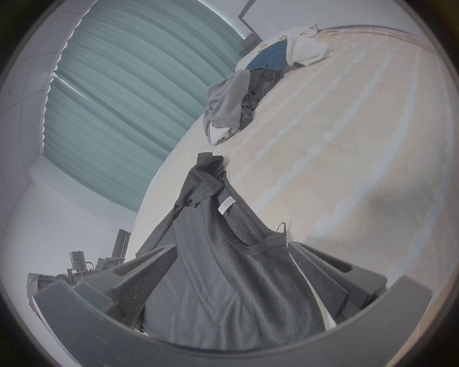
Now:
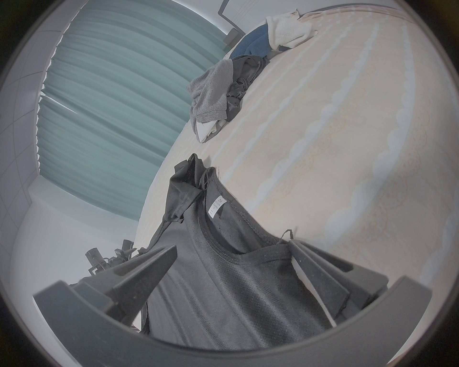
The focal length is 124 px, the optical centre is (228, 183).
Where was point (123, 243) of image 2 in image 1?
[118, 232]
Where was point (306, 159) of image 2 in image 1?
[305, 174]
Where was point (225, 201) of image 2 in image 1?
[234, 201]
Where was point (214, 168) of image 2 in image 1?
[224, 171]
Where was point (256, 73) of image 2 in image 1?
[270, 85]
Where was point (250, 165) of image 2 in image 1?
[259, 173]
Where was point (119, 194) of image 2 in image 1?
[120, 183]
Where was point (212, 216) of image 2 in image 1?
[222, 213]
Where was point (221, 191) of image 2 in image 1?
[231, 192]
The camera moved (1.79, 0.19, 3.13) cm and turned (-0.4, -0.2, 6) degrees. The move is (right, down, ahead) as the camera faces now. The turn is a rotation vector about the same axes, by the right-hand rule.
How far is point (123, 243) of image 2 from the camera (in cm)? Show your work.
Same point in image 1: (118, 232)
Lens distortion: too large to triangulate
Depth by eye: about 173.9 cm
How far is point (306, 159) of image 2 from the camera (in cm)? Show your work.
Same point in image 1: (305, 174)
Lens distortion: too large to triangulate
Depth by eye: about 10.7 cm
